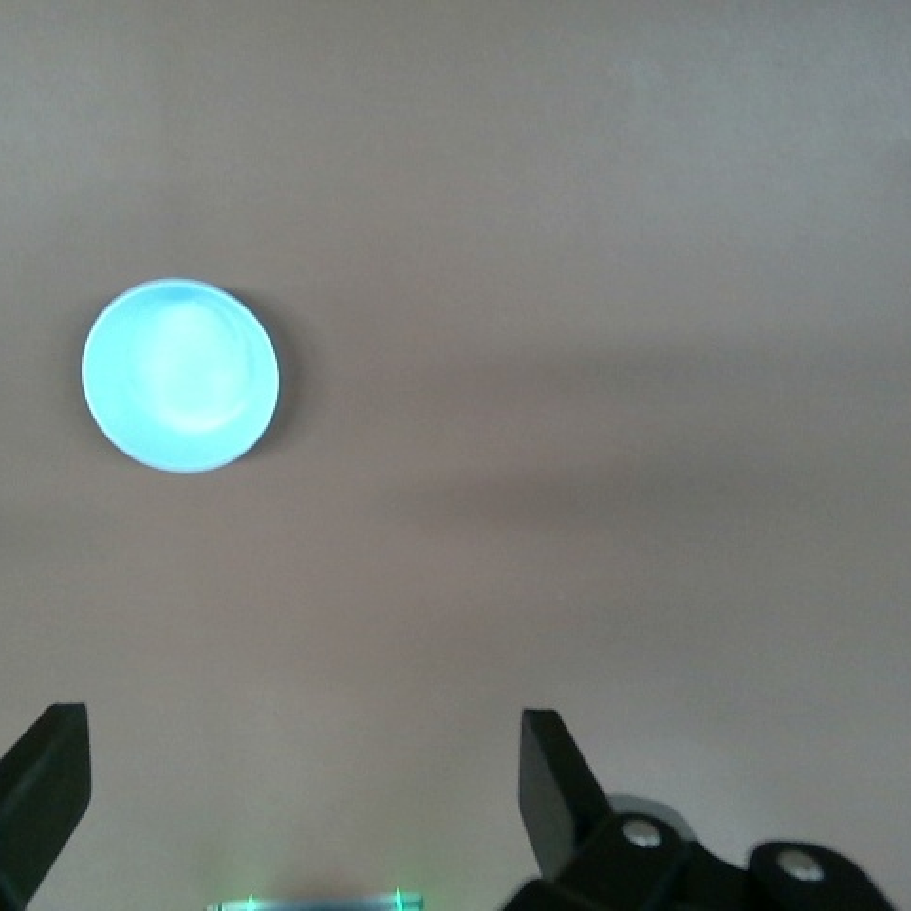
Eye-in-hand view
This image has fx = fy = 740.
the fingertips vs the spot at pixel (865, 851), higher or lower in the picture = higher
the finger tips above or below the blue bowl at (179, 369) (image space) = below
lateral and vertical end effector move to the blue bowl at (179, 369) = 107 millimeters to the left, 81 millimeters up
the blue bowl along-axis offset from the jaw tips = 342 millimeters
